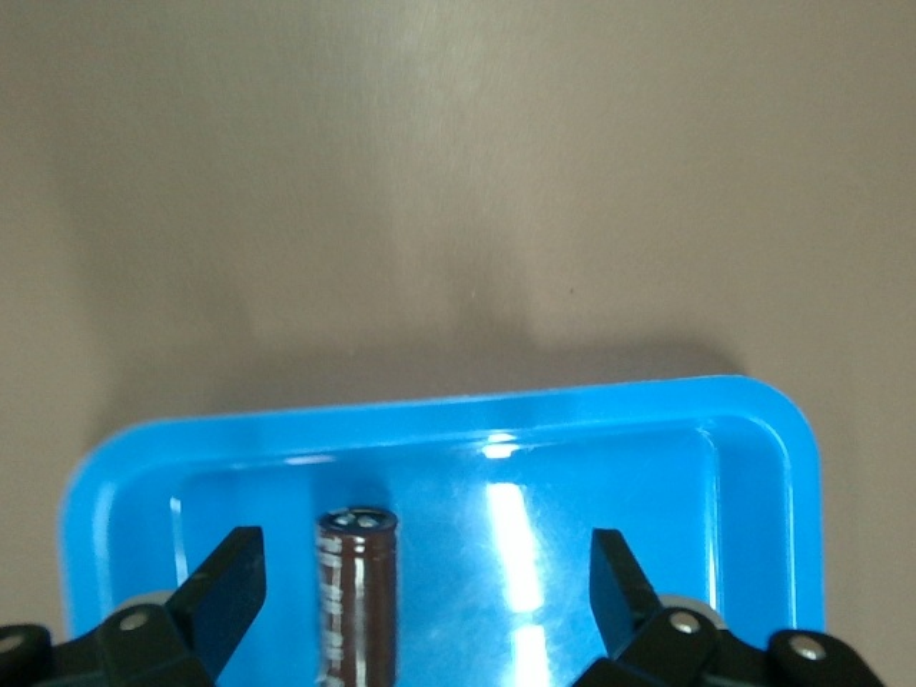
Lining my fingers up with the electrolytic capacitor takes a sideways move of 3 centimetres left.
